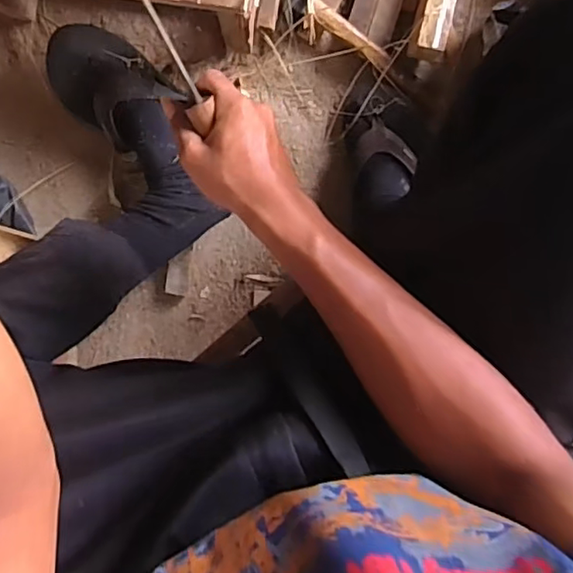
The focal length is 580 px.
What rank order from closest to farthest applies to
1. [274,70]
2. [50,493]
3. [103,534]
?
1. [50,493]
2. [103,534]
3. [274,70]

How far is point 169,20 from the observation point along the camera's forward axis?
2.224 ft

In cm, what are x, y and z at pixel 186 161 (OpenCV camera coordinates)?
(-7.9, -10.1, 43.4)

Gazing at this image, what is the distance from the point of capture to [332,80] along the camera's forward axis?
74.9cm

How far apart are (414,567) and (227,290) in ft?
1.753

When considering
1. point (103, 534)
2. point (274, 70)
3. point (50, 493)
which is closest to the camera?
point (50, 493)

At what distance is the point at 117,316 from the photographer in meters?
0.806

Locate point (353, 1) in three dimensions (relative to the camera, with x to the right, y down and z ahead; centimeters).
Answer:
(8.7, -37.8, 70.8)

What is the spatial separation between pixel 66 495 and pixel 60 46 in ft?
1.557

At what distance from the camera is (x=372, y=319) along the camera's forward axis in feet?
1.340

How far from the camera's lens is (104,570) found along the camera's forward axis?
1.656ft

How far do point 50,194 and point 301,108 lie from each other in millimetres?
353

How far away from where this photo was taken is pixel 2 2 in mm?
592

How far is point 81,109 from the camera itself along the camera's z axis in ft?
2.179

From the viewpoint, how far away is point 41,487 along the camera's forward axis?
0.332 meters

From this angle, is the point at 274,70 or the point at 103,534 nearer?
the point at 103,534

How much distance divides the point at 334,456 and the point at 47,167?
1.746ft

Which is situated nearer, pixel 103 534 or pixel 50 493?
pixel 50 493

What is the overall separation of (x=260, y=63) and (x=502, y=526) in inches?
23.49

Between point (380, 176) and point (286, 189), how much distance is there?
1.015ft

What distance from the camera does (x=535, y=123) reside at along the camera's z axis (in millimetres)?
382

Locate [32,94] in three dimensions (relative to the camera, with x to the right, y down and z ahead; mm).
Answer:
(-334, -254, 703)
